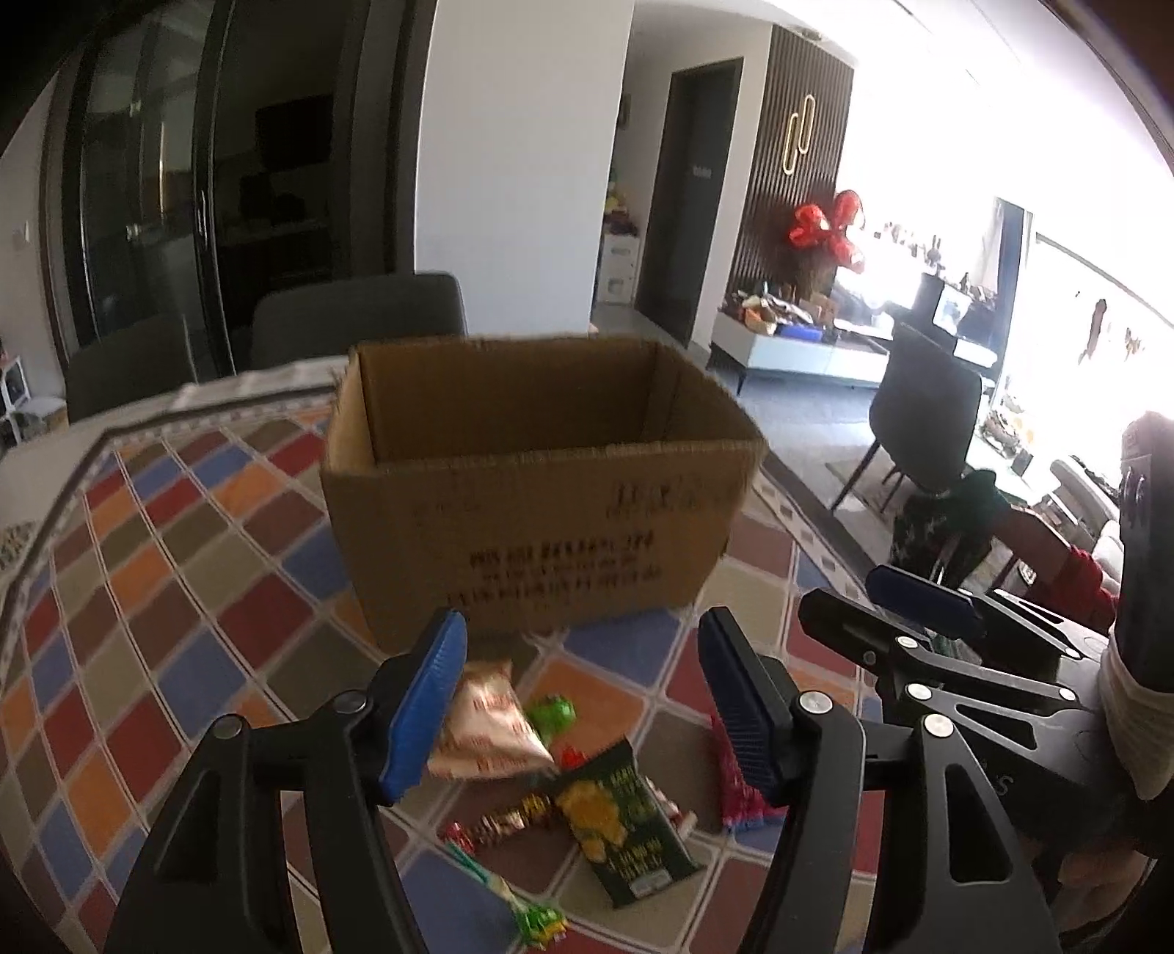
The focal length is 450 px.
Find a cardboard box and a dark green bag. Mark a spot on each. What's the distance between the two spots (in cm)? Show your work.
Cardboard box: at (536, 507), depth ~ 21.3 cm
Dark green bag: at (624, 823), depth ~ 18.4 cm
Gap across the image ~ 16.4 cm
Depth gap = 21.3 - 18.4 = 2.9 cm
Distance = sqrt(gap across the image**2 + depth gap**2) = sqrt(16.4**2 + 2.9**2) = 16.7 cm
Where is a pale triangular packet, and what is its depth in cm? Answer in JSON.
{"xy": [489, 734], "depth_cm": 20.6}
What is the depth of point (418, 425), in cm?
32.0
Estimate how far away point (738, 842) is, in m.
0.194
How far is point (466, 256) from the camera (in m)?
1.217
